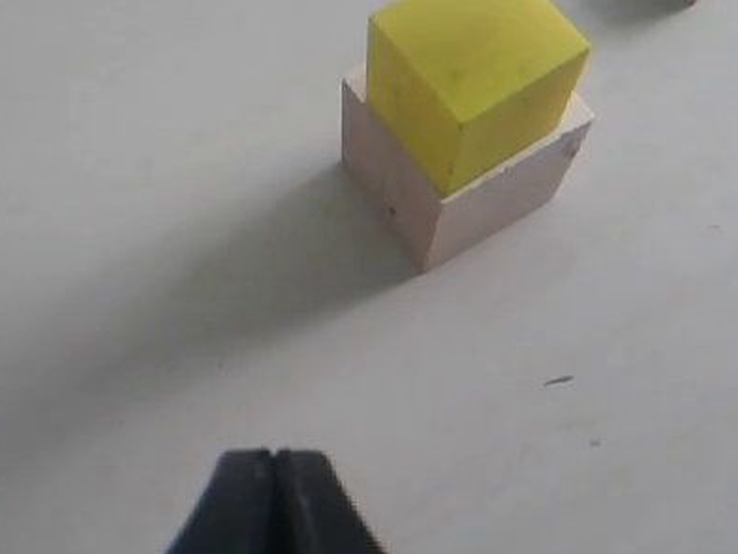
Query: Looking at this photo, what's the depth of the spot at x=526, y=517, in cm? Return JSON.
Result: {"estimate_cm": 42.7}
Query: What's the camera's distance to the spot at x=323, y=275, in cm? Return JSON.
Result: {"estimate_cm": 46.6}
Query: What distance separates the spot at x=323, y=275 from the spot at x=665, y=72, in cm? Return JSON.
Result: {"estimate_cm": 21.6}
Query: Is the spot at x=639, y=308 nearer than 20 centimeters to the camera or not? Return JSON.
Result: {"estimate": false}
Query: What's the depth to the spot at x=630, y=256, in cm? Return JSON.
Result: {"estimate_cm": 47.6}
Query: what's the real distance the spot at x=526, y=517 to the spot at x=308, y=415
In cm, please. Return JSON.
Result: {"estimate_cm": 10.8}
Query: I'm trying to figure out if the spot at x=308, y=415 or the spot at x=665, y=72 is closer to the camera. Which? Return JSON.
Result: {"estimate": "spot at x=308, y=415"}
